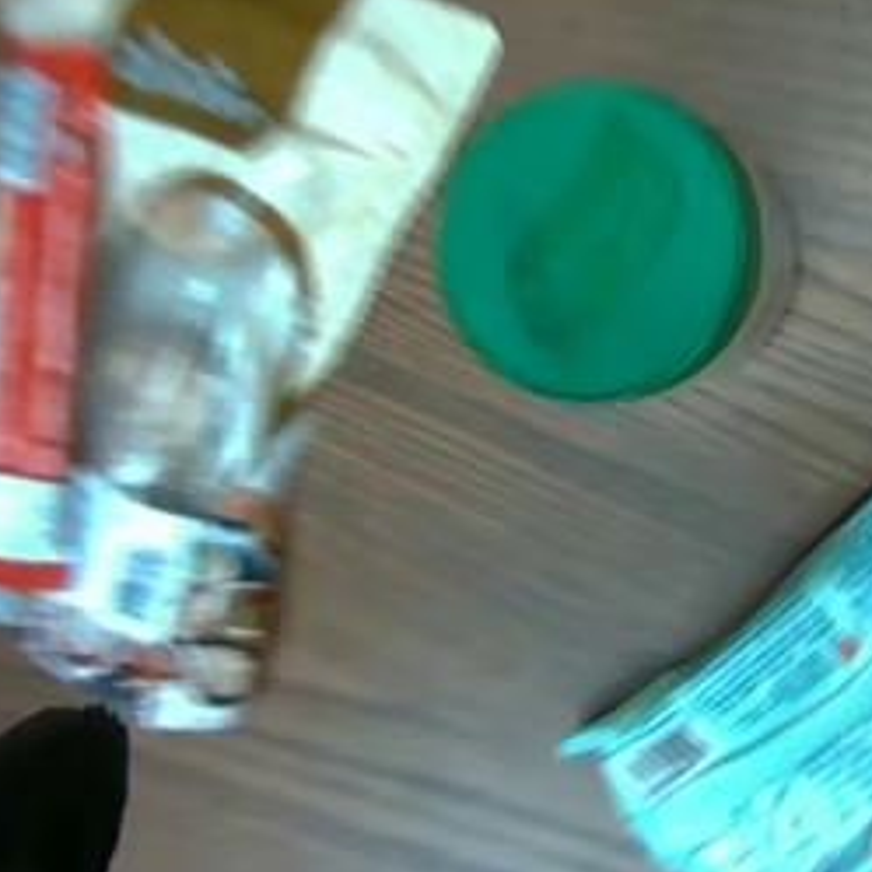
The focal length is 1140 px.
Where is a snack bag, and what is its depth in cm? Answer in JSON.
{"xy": [870, 712], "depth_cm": 27.7}
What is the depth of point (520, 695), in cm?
32.4
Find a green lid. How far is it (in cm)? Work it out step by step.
Position in the image: (597, 239)
Edges: (439, 241), (758, 241)
Size in the image = 758 - 439 = 319 px
Actual size ≈ 6.4 cm
Distance = focal length * actual size / size in the image = 1140 * 6.4 / 319 = 22.9 cm
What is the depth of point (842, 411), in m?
0.297
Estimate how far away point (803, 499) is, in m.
0.301
